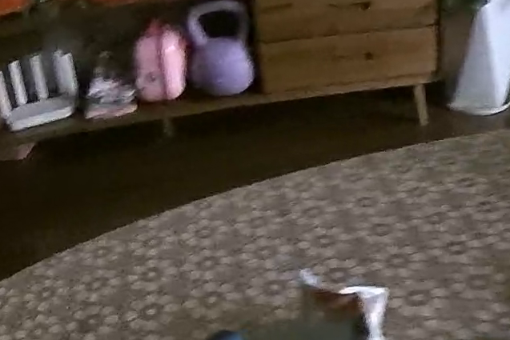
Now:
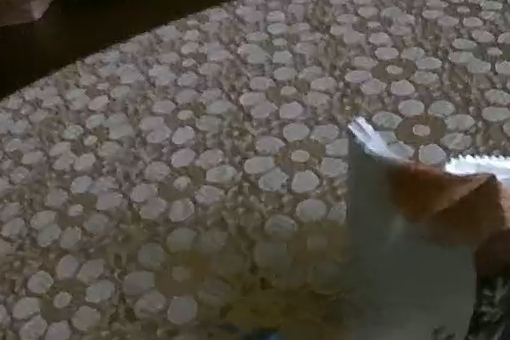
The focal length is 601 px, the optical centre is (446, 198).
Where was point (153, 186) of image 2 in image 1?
[193, 301]
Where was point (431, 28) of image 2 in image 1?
[345, 214]
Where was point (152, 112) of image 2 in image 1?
[186, 261]
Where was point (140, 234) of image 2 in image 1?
[190, 325]
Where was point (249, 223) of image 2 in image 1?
[248, 320]
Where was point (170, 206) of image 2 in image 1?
[205, 312]
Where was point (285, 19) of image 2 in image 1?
[260, 206]
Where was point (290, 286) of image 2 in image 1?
out of view
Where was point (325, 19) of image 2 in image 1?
[284, 208]
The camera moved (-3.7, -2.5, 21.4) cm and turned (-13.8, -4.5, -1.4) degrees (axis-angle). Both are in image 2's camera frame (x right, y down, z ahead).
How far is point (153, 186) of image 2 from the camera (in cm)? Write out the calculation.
Same point in image 1: (193, 301)
Lens distortion: too large to triangulate
Depth by eye ≈ 22.0 cm
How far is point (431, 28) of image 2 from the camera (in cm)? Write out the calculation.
Same point in image 1: (345, 214)
Lens distortion: too large to triangulate
Depth by eye ≈ 29.7 cm
